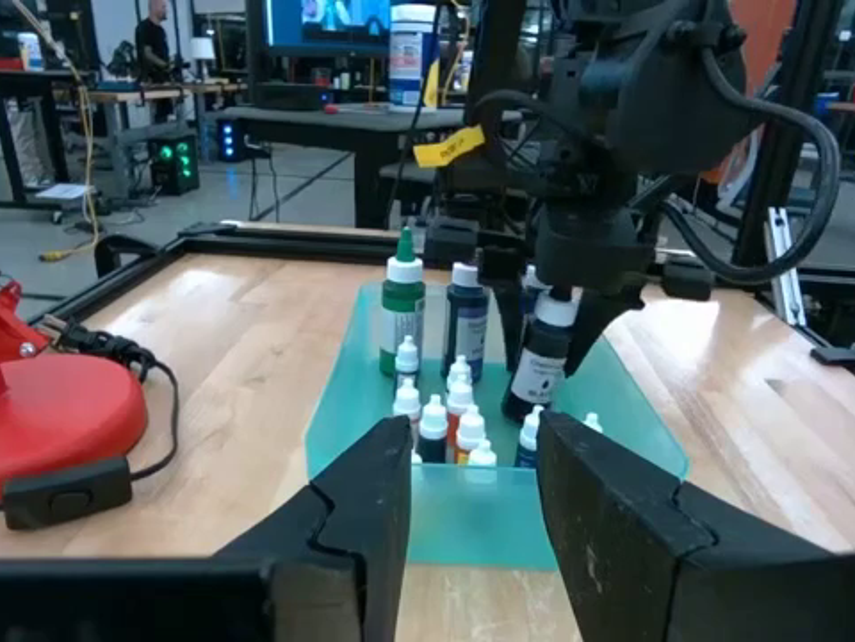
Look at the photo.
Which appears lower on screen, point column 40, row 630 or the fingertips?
In the picture, point column 40, row 630 appears lower than the fingertips.
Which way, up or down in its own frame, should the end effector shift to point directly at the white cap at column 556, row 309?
Move down.
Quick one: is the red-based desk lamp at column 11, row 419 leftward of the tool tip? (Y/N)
Y
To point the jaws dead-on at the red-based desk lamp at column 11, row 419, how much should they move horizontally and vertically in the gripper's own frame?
Move the gripper 10.3in left and 4.7in down.
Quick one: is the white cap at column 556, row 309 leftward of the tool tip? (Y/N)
N
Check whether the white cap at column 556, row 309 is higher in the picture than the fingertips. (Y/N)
Y.
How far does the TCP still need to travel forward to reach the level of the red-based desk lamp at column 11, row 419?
Around 8.5in to go.
